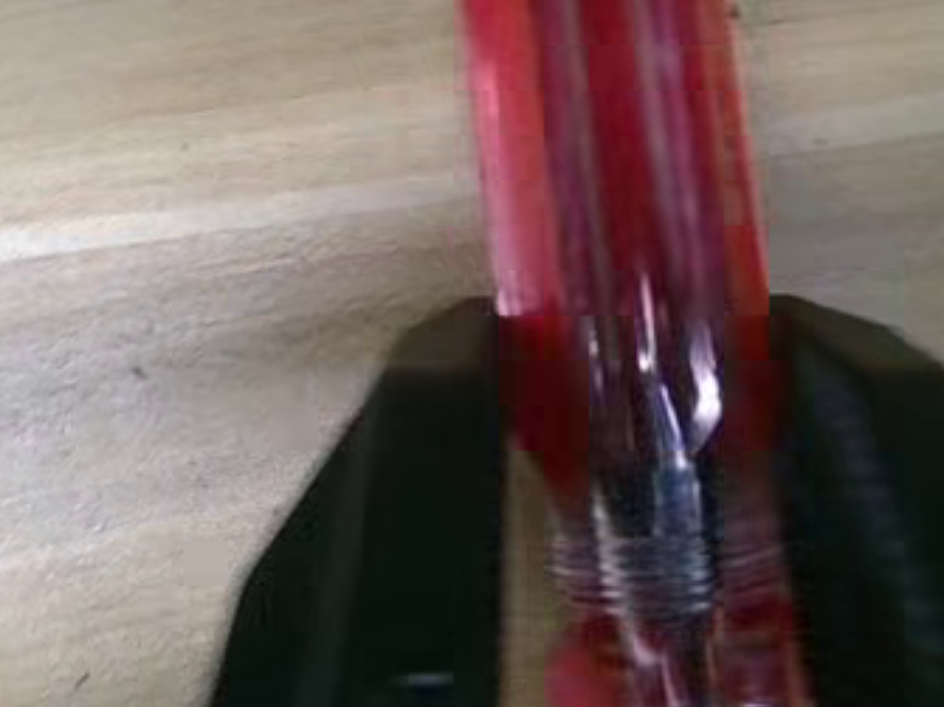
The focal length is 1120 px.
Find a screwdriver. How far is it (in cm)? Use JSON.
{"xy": [641, 381], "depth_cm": 9.0}
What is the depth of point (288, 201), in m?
0.113
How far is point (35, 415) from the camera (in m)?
0.112
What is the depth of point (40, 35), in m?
0.116
